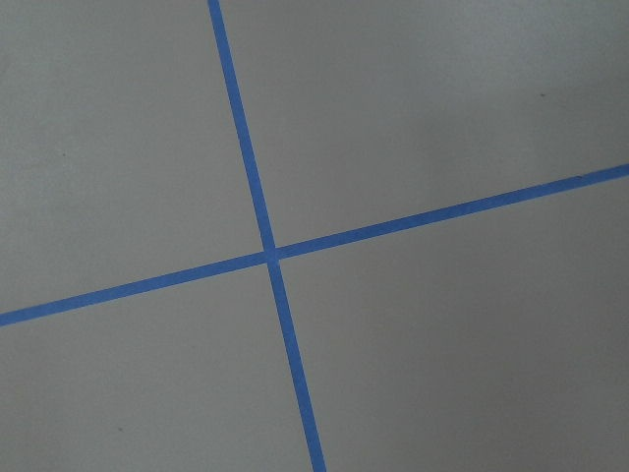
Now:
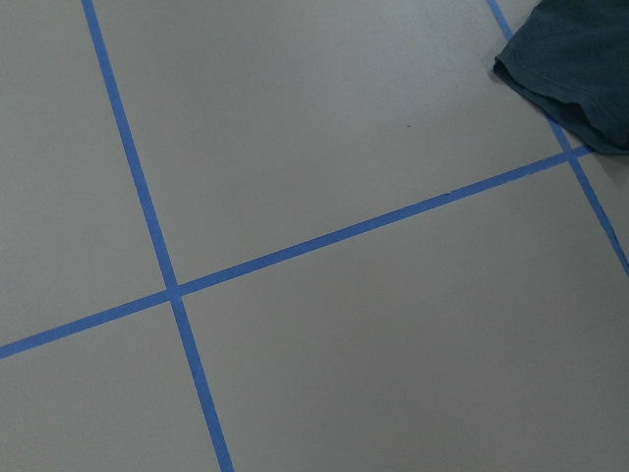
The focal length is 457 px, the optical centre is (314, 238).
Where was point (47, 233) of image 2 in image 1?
[147, 180]
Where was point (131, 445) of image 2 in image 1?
[219, 405]
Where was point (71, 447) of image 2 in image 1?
[160, 400]
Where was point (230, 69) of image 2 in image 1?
[347, 16]
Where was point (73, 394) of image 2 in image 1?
[165, 347]
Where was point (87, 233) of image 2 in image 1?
[187, 184]
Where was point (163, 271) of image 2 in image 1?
[262, 232]
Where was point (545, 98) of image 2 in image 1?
out of view
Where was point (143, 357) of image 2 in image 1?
[237, 318]
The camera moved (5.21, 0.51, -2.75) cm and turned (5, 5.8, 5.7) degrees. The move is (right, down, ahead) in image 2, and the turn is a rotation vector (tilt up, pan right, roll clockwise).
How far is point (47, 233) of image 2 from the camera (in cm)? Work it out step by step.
Match in image 1: (147, 180)
Lens distortion: small
Without the rotation = (147, 180) rotated by (-5, -5.8, -5.7) degrees = (90, 238)
Parallax in x = 90 - 47 = 43 px
Pixels from centre = 90 - 314 = -224 px
Depth = (focal length * move right - pixels from centre * move ahead) / parallax = (457 * 5.21 - (-224) * (-2.75)) / 43 = (2380.97 - 616) / 43 = 1764.97 / 43 = 41.0 cm
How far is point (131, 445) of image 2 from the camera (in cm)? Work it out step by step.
Match in image 1: (219, 405)
Lens distortion: small
Without the rotation = (219, 405) rotated by (-5, -5.8, -5.7) degrees = (185, 469)
Parallax in x = 185 - 131 = 54 px
Pixels from centre = 185 - 314 = -129 px
Depth = (focal length * move right - pixels from centre * move ahead) / parallax = (457 * 5.21 - (-129) * (-2.75)) / 54 = (2380.97 - 354.75) / 54 = 2026.22 / 54 = 37.5 cm
